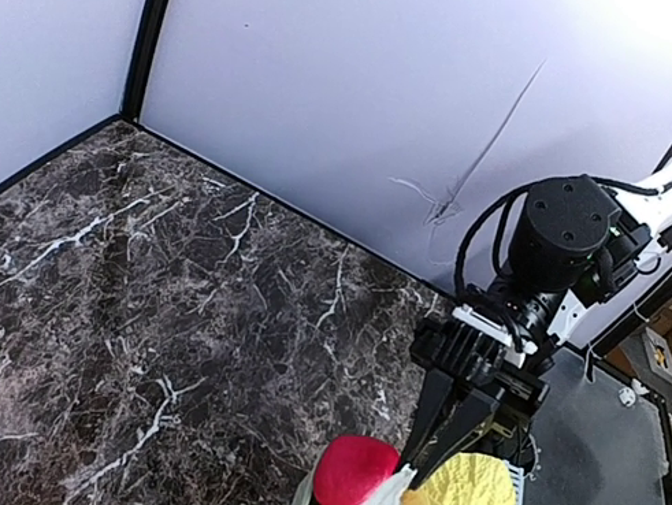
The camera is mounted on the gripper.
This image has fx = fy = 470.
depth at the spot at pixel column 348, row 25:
659 mm
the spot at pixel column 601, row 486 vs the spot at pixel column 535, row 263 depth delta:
321 mm
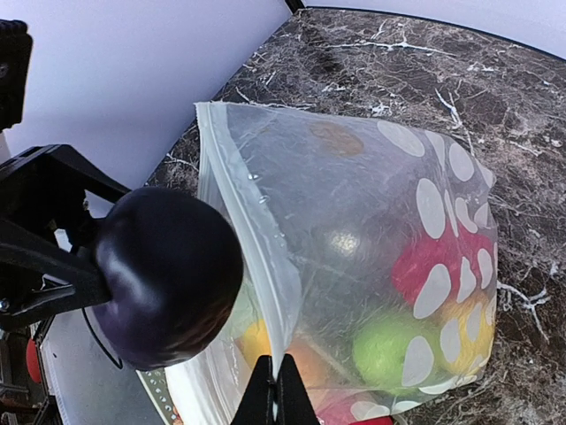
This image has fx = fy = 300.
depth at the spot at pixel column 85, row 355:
543 mm
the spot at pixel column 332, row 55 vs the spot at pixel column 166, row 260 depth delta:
420 mm
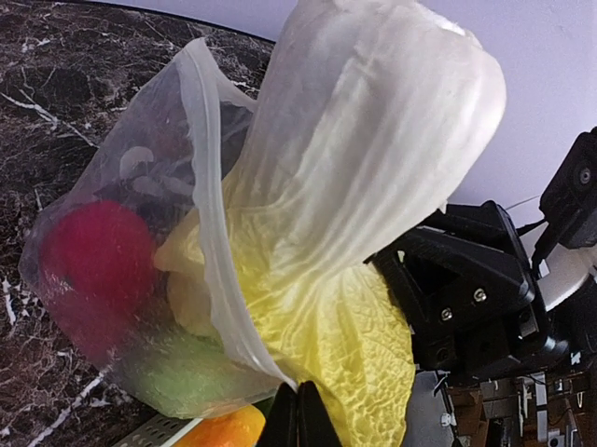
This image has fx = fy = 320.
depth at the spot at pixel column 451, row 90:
63 mm
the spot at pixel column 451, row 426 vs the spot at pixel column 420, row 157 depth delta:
690 mm
